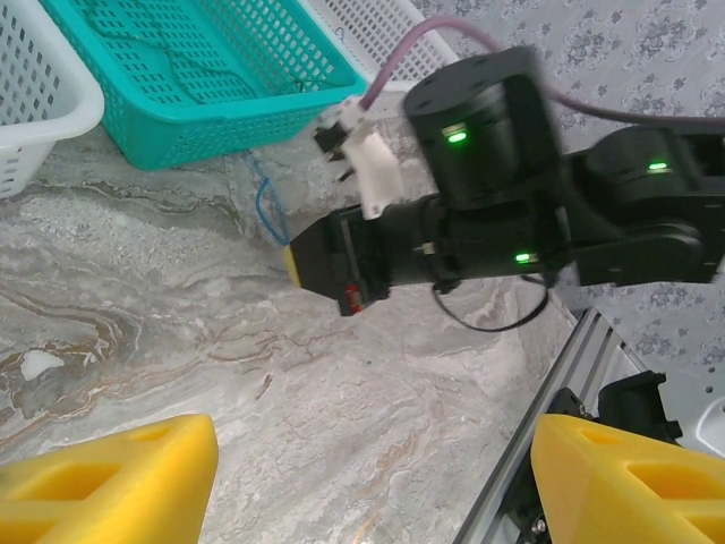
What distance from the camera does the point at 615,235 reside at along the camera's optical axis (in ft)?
0.701

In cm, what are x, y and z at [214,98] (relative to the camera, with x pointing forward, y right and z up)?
(48.3, -16.8, 19.1)

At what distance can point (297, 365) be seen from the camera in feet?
1.227

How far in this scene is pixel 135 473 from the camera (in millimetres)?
66

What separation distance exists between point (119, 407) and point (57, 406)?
0.034m

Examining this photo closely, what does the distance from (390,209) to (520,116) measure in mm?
110

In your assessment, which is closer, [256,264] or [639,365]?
[256,264]

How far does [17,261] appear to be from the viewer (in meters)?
0.300

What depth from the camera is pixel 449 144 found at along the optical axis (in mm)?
214

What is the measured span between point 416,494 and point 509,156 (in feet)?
0.952

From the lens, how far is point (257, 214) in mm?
435

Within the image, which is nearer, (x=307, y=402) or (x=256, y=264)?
(x=307, y=402)

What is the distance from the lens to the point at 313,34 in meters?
0.477

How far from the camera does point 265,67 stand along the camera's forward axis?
518mm

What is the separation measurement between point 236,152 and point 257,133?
4.3 cm

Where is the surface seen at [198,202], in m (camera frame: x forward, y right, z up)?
(0.406, -0.155, 0.064)

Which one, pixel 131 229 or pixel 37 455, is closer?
pixel 37 455
